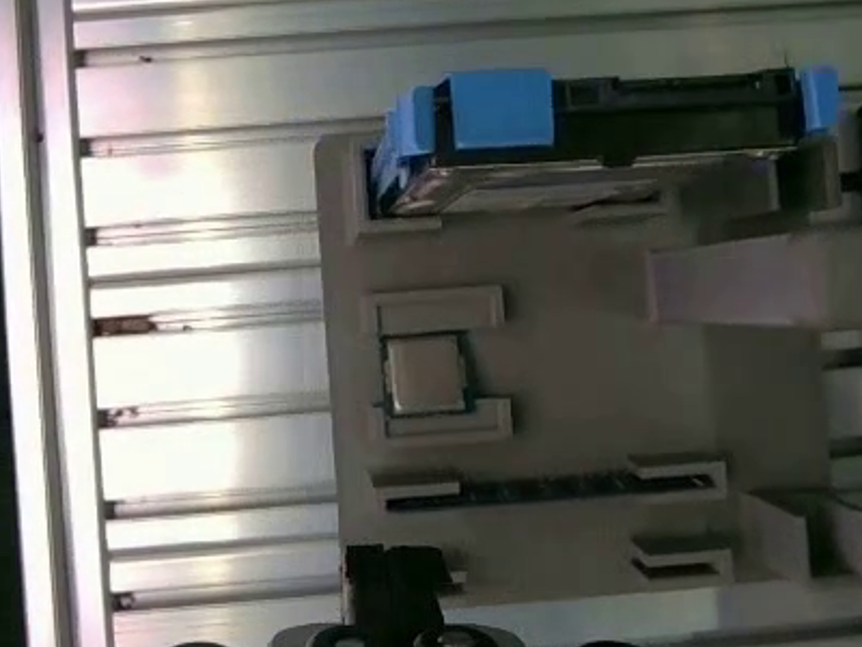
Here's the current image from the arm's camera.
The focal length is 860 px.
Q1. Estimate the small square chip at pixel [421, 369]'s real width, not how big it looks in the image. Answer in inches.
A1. I'd estimate 1.3 inches.

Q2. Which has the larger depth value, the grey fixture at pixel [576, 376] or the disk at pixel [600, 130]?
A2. The grey fixture sits farther back.

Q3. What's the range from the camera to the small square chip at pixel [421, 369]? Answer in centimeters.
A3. It's about 36.1 centimeters away.

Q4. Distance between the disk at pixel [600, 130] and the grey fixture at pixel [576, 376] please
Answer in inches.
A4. They're about 6.8 inches apart.

